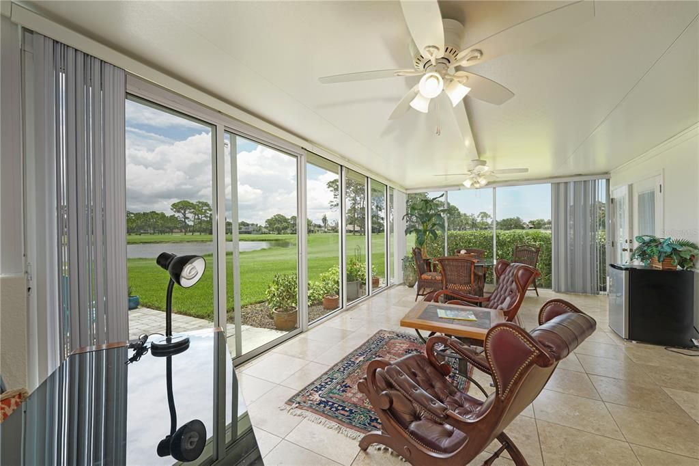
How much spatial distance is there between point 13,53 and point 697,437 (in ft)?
15.5

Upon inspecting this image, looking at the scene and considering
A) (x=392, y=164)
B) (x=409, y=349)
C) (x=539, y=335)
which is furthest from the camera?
(x=392, y=164)

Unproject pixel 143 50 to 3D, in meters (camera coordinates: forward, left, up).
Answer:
(1.93, 1.38, 1.22)

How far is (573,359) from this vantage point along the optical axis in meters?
3.11

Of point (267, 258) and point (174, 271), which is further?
point (267, 258)

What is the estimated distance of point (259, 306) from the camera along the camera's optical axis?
340cm

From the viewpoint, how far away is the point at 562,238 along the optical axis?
643cm

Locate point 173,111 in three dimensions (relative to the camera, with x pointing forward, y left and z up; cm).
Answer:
(241, 147, 102)

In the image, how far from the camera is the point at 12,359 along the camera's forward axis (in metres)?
1.48

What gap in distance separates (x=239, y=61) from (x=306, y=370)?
2682mm

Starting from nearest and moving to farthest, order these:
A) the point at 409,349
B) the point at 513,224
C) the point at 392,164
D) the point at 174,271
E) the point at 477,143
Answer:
the point at 174,271, the point at 409,349, the point at 477,143, the point at 392,164, the point at 513,224

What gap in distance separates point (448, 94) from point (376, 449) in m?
2.30

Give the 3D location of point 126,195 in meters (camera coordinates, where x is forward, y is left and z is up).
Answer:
(2.04, 1.57, 0.26)

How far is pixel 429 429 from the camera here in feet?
4.91

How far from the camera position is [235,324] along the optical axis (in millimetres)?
2959

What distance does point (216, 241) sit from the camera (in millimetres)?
2771

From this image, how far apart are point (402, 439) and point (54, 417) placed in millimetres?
1450

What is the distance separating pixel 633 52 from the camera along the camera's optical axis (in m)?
1.94

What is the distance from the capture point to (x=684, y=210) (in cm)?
358

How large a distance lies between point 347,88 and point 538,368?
7.54ft

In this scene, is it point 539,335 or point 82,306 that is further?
point 82,306

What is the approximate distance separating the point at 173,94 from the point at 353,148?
8.03ft

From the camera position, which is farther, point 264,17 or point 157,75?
point 157,75
